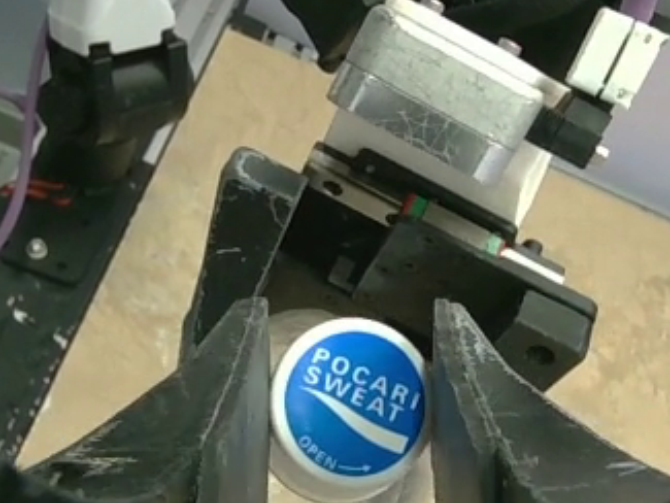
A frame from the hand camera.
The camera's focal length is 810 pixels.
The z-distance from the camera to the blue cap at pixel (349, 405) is 13.0 cm.
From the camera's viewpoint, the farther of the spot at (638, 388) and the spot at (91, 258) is the spot at (638, 388).
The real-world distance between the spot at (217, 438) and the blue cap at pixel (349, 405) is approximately 4.7 cm.
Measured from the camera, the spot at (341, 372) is 13.2 cm away.
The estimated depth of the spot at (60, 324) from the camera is 54.7 cm.
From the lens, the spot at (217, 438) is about 8.6 cm away.
